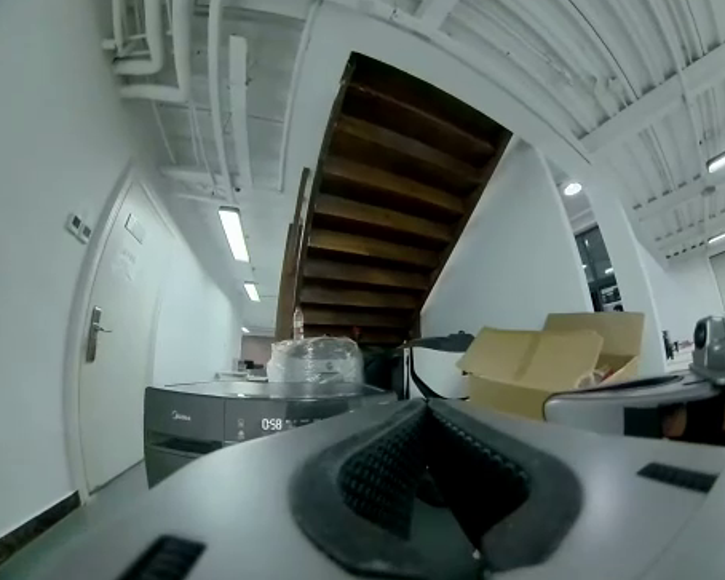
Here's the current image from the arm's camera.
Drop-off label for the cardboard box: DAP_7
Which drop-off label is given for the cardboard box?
The drop-off label for the cardboard box is DAP_7.
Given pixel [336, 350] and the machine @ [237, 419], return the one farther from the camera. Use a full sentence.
Given pixel [336, 350] and the machine @ [237, 419], the farther one from the lens is pixel [336, 350].
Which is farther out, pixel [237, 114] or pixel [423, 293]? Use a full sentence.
Of pixel [237, 114] and pixel [423, 293], the camera is farther from pixel [423, 293].
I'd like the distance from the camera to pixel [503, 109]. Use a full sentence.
The camera's distance to pixel [503, 109] comes out to 107.9 centimeters.
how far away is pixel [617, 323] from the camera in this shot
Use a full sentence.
Pixel [617, 323] has a depth from the camera of 74.9 centimeters.
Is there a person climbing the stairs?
No, nobody is.
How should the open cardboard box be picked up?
Support it from the sides or underneath and keep it upright so nothing falls out of the open top.
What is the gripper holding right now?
Nothing.
